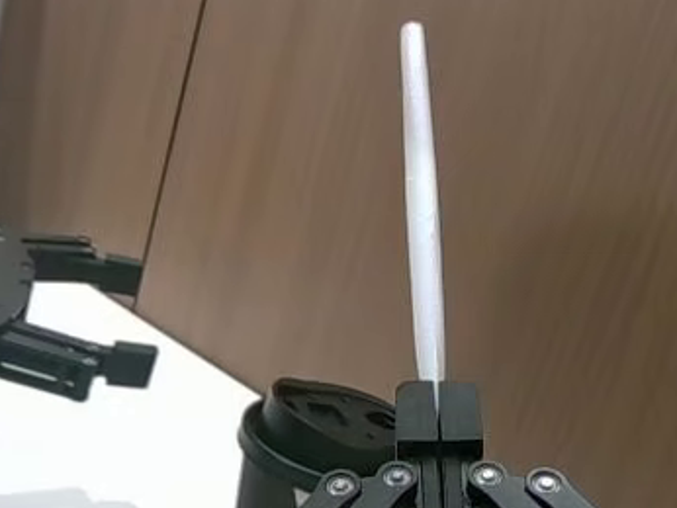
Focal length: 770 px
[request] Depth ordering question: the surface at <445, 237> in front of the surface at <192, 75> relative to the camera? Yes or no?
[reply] Yes.
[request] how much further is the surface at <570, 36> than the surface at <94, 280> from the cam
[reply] Roughly 8.8cm.
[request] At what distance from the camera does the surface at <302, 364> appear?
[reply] Roughly 60.8cm.
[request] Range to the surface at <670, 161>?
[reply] Roughly 42.8cm.
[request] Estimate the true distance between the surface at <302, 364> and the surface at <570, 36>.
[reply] Roughly 31.2cm.
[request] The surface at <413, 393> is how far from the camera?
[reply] Roughly 17.1cm.
